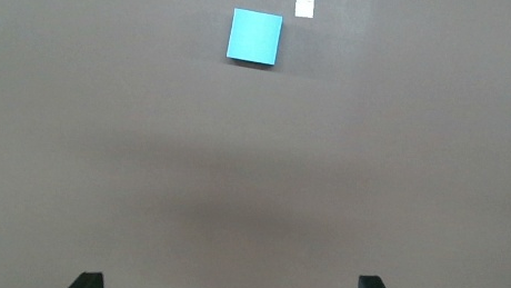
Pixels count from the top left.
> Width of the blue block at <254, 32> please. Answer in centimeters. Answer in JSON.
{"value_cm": 6.3}
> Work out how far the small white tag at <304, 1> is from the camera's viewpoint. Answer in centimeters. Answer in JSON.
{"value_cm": 57.6}
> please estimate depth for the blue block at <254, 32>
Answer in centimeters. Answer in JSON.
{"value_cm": 56.4}
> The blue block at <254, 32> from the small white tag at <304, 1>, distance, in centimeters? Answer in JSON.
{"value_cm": 8.1}
